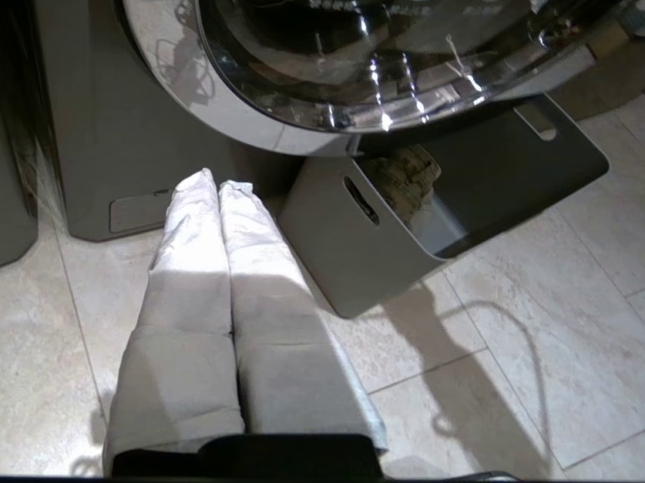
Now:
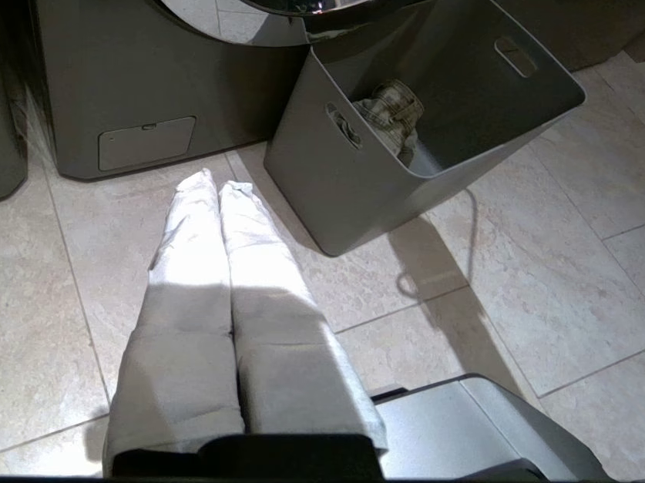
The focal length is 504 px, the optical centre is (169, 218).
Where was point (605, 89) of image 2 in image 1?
[624, 134]
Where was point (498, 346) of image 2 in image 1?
[520, 413]
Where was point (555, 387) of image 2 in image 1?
[581, 458]
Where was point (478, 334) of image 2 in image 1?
[498, 401]
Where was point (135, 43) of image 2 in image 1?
[148, 122]
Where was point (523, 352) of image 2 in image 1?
[546, 420]
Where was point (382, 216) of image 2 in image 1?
[400, 288]
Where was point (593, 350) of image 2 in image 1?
[620, 418]
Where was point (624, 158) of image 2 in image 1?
out of view
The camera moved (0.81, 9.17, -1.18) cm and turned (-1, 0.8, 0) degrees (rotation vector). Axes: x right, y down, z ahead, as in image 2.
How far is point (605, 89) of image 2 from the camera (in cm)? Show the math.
In image 1: (624, 134)
Lens distortion: too large to triangulate
Depth by eye ≈ 118.2 cm
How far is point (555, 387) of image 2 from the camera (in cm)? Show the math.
In image 1: (581, 458)
Lens distortion: too large to triangulate
Depth by eye ≈ 82.2 cm
